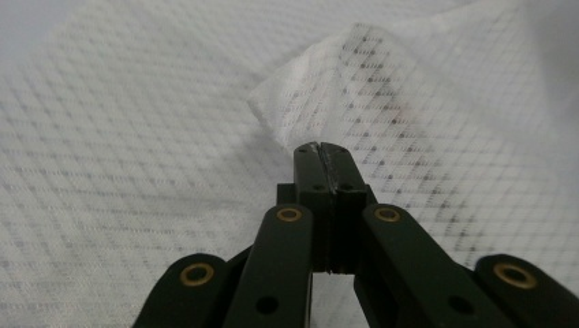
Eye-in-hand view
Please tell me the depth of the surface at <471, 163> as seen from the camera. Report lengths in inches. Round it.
Roughly 6 inches.

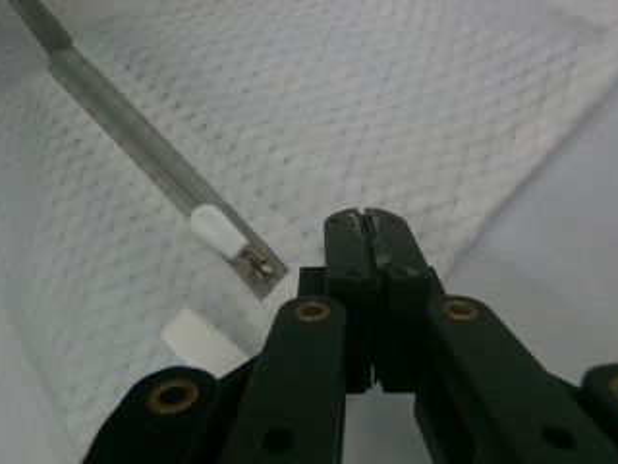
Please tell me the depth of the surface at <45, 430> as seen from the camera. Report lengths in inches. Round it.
Roughly 5 inches.

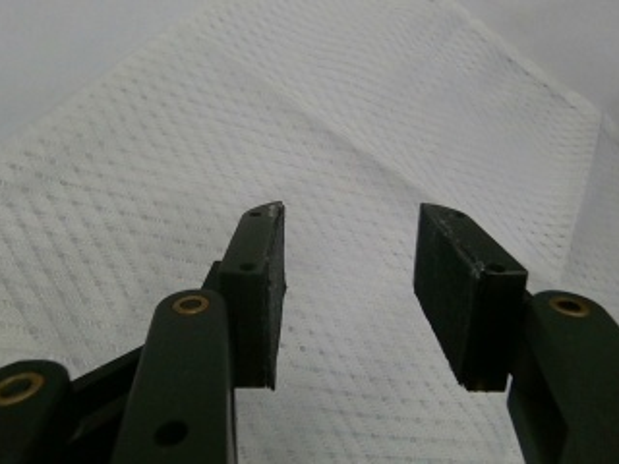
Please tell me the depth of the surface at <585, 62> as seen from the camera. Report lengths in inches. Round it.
Roughly 11 inches.

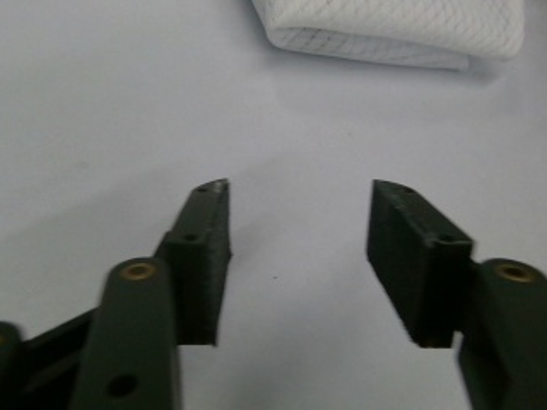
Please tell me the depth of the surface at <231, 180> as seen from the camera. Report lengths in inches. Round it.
Roughly 6 inches.

